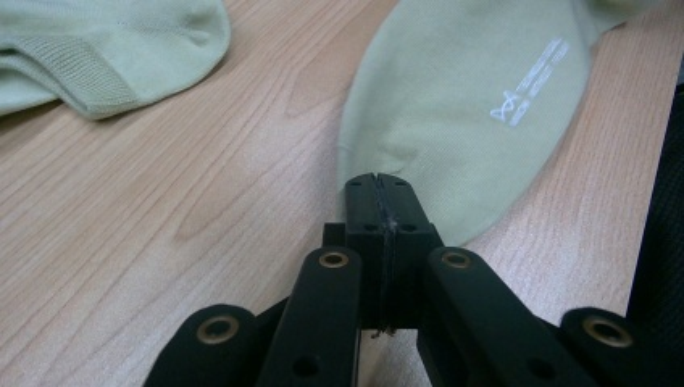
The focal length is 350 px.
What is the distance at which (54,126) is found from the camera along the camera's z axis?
0.431 ft

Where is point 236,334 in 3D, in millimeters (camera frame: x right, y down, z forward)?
(-17, 22, 55)

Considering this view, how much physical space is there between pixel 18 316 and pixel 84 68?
0.090m

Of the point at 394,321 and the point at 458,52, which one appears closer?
the point at 394,321

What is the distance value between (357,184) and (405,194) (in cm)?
1.4

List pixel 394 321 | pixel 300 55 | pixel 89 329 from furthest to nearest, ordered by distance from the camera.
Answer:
pixel 300 55, pixel 89 329, pixel 394 321

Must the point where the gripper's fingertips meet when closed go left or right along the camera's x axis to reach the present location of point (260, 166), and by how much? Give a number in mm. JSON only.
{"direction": "left", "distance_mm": 38}

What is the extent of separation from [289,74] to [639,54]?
0.510ft

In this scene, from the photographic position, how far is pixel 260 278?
10.5 cm

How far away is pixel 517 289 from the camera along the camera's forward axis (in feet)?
0.344

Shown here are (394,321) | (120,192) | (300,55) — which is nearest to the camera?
(394,321)

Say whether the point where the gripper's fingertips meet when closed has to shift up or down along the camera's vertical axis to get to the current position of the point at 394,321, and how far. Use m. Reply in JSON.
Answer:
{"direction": "down", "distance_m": 0.021}

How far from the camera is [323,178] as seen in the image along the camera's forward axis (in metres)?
0.119

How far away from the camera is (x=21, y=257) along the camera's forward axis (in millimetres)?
107

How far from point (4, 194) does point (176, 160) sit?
5.7cm

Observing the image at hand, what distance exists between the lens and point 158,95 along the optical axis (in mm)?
137

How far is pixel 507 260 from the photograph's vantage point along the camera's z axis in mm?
109

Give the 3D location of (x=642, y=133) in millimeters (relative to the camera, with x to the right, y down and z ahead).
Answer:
(116, -24, 134)

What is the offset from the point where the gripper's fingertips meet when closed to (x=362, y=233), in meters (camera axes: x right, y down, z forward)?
(-0.005, 0.001, -0.038)

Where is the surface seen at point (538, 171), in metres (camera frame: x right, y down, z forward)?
(0.065, -0.007, 0.115)

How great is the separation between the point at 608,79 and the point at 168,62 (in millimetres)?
184

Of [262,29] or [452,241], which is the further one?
[262,29]

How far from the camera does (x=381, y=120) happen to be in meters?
0.119

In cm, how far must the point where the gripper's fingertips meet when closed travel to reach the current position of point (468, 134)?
4.2

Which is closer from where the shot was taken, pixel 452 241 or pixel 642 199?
pixel 452 241

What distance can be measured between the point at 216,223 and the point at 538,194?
108 mm

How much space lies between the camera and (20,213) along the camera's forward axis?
11.4 centimetres
